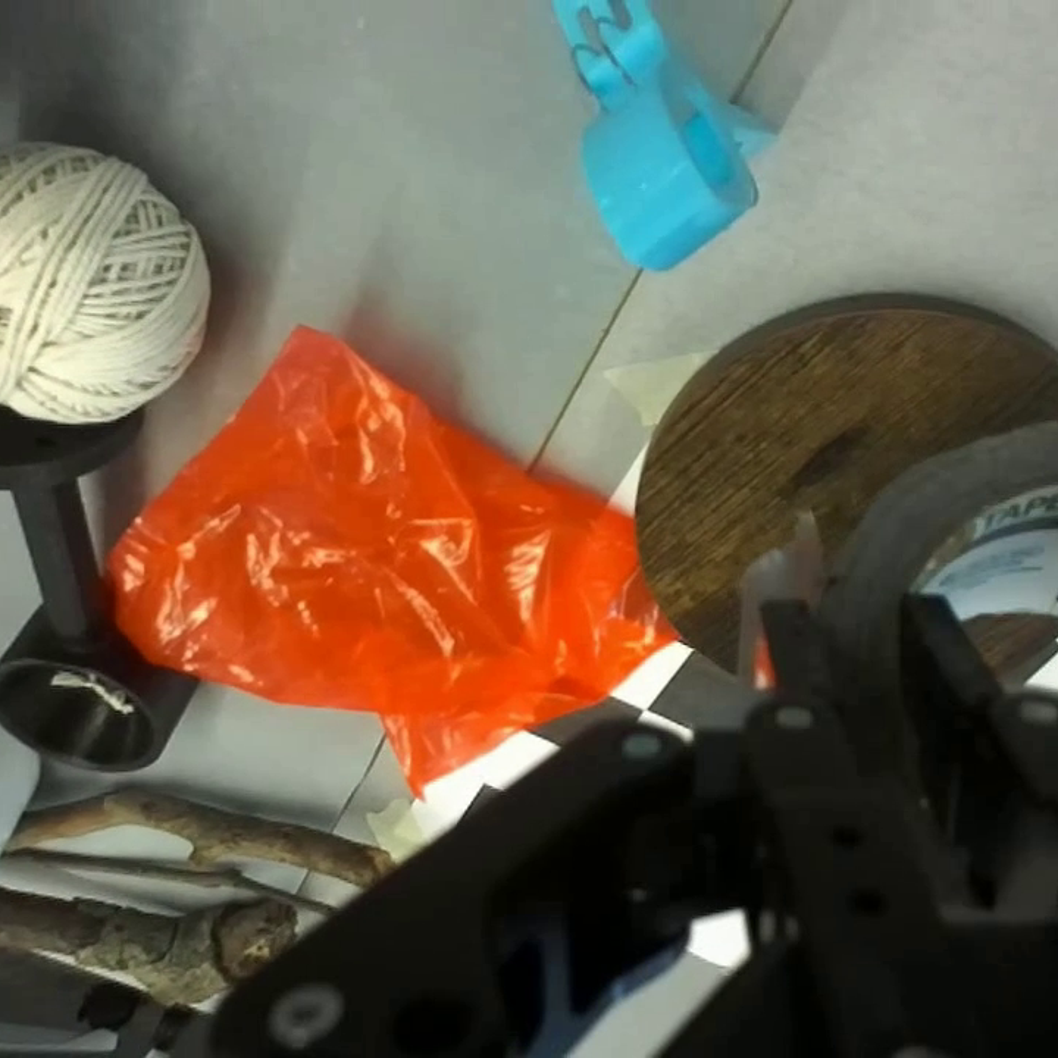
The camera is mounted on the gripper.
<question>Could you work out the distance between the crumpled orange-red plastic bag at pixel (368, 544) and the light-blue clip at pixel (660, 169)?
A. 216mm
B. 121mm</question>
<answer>A.</answer>
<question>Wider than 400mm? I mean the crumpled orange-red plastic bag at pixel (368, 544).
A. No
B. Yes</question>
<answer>A.</answer>
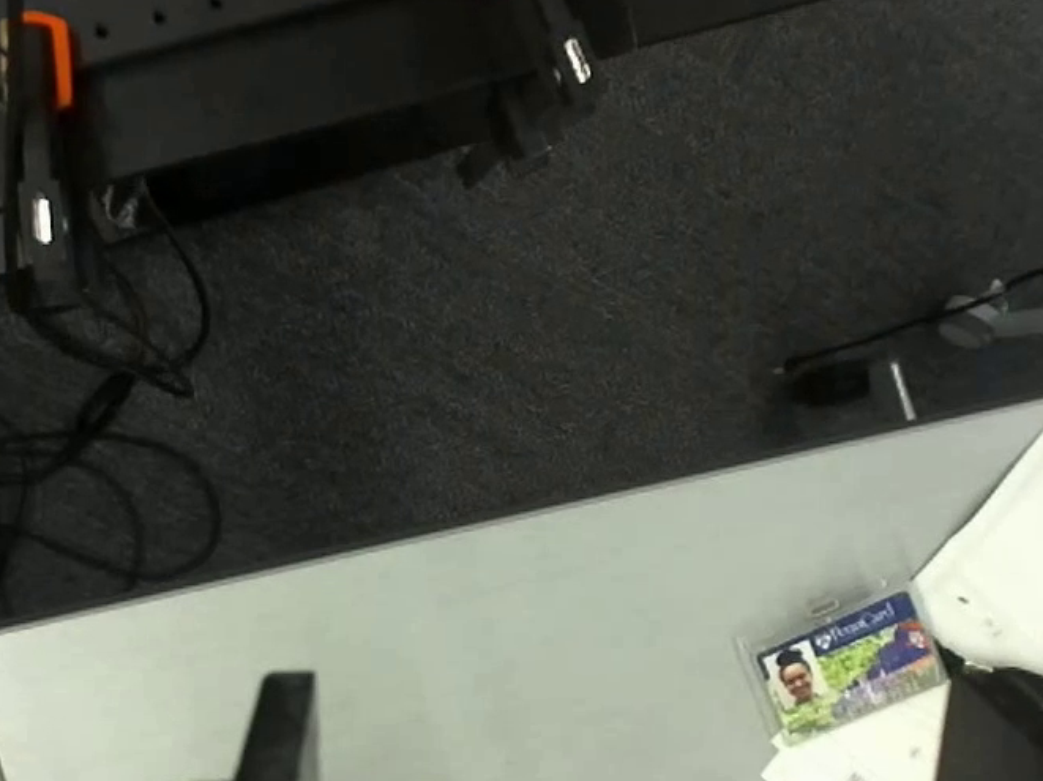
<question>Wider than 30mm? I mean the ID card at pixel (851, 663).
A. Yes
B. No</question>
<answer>A.</answer>
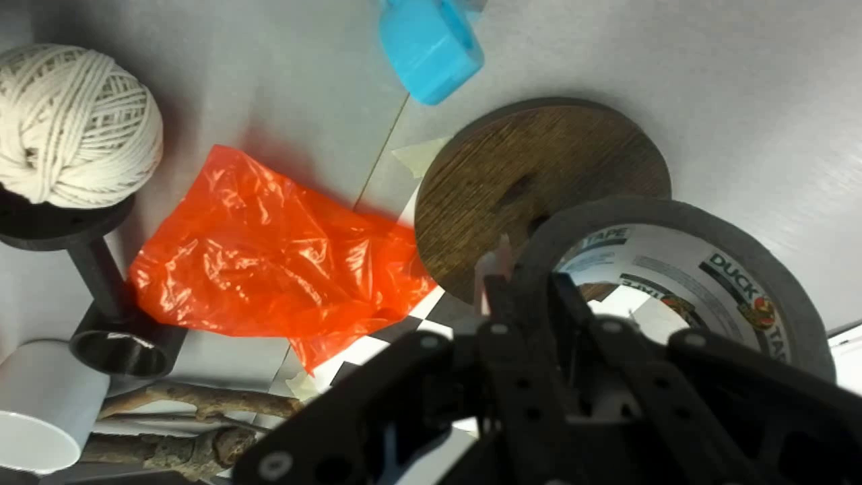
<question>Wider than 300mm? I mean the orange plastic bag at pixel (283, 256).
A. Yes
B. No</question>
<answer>B.</answer>
